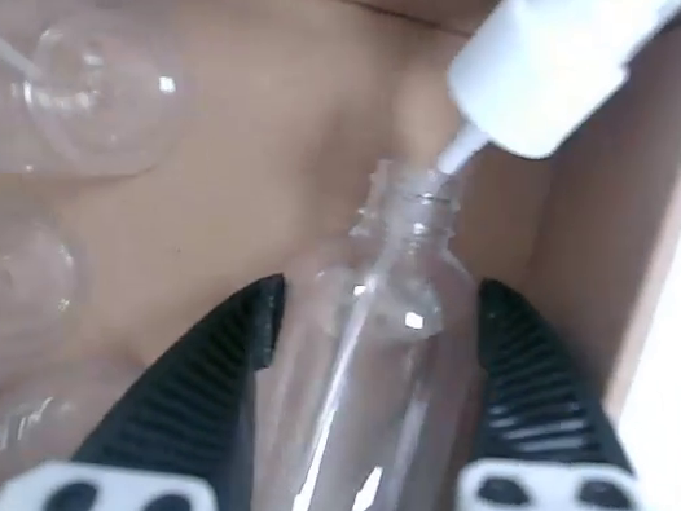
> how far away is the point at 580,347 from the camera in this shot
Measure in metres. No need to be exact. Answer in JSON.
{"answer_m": 0.11}
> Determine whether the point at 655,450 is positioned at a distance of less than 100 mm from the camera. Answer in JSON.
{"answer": false}
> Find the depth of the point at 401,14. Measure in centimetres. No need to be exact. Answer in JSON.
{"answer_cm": 14}
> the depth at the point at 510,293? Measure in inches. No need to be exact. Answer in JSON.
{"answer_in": 5}
